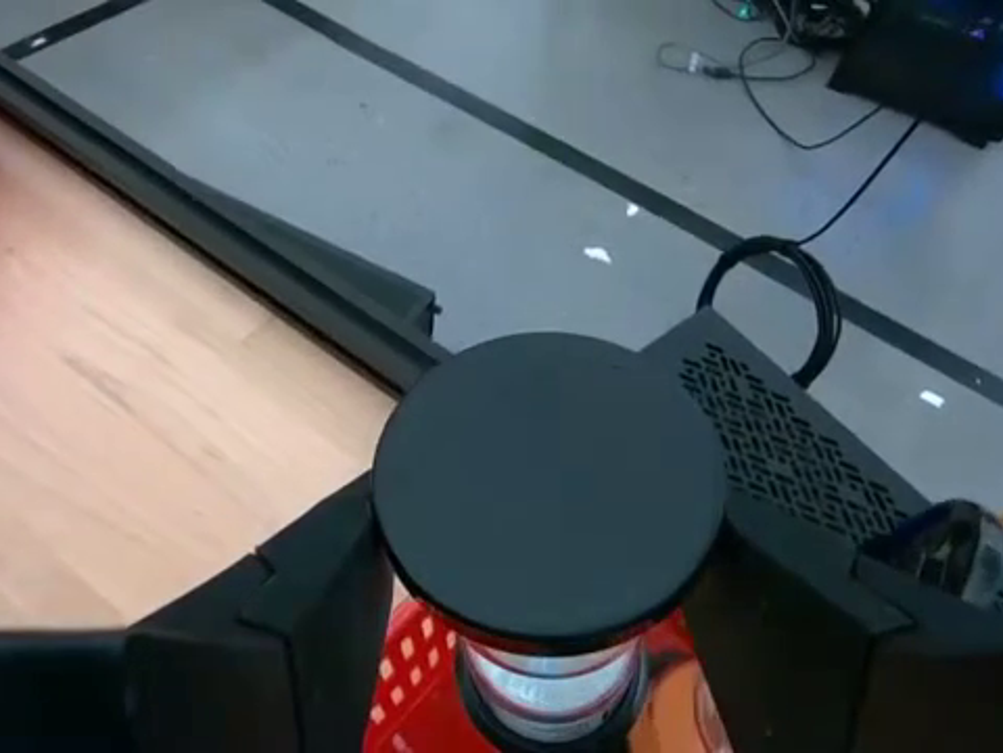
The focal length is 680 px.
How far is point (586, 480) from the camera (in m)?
0.083
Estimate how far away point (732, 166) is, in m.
1.631
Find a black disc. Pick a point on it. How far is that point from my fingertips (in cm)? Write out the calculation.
Where the fingertips would meet: pixel (529, 494), depth ≈ 10.9 cm
Black disc: pixel (550, 488), depth ≈ 8.3 cm
Ahead = object depth - fingertip depth = 8.3 - 10.9 = -2.6 cm
Right of the fingertips ≈ 0.0 cm
Down from the fingertips ≈ -0.5 cm
Straight-line distance = √(ahead² + right² + down²) = √((-2.6)² + 0.0² + (-0.5)²) = 2.6 cm
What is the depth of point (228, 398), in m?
0.245
